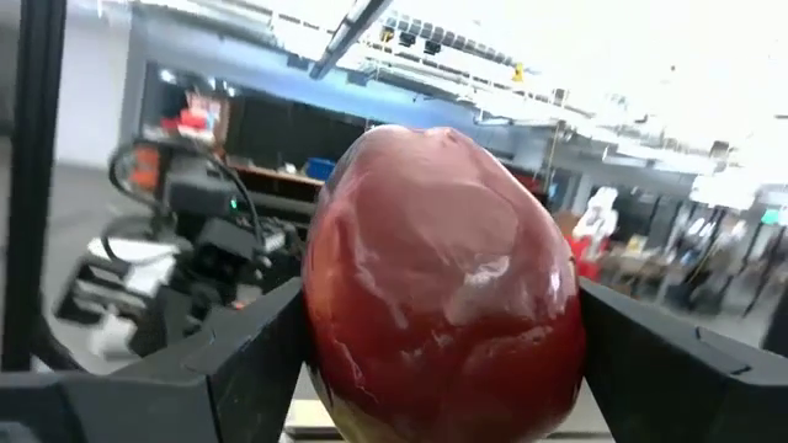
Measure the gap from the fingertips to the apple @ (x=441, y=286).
35 millimetres

